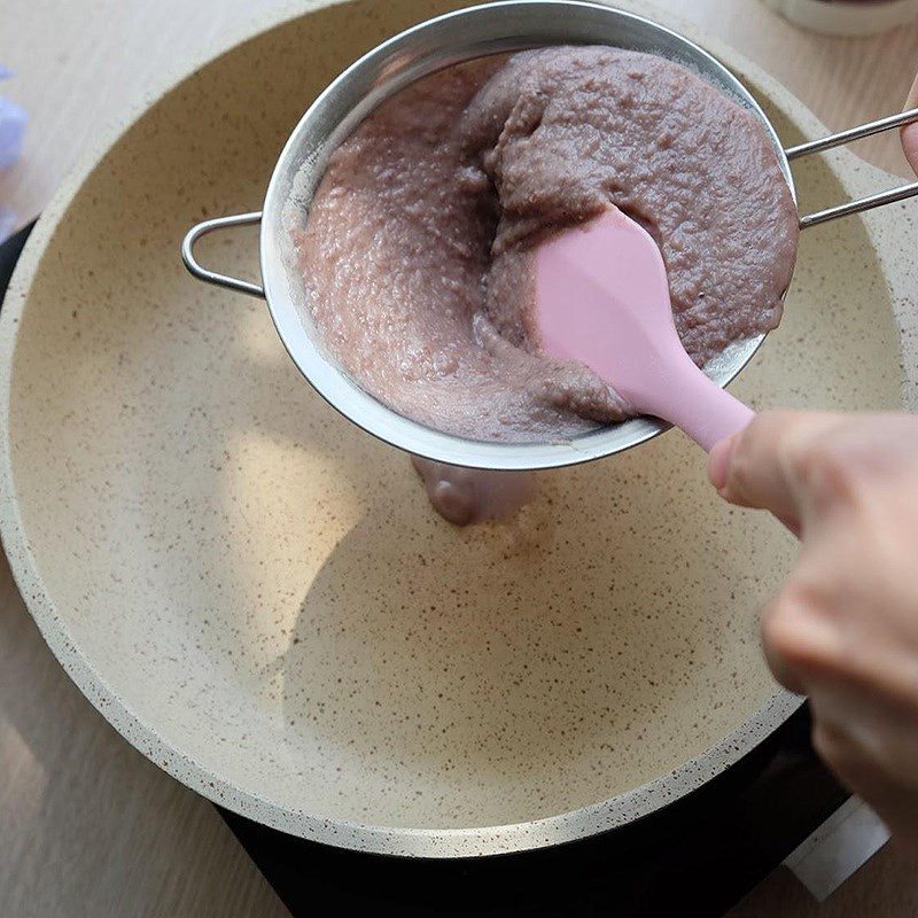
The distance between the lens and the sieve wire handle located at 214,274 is 47.3 centimeters.
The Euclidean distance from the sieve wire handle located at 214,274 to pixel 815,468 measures 20.8 centimeters.
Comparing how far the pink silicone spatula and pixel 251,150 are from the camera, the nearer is the pink silicone spatula.
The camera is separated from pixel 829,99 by 57.8 centimeters.
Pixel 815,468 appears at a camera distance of 33.5 centimeters.
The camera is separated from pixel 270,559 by 52.4 centimeters.
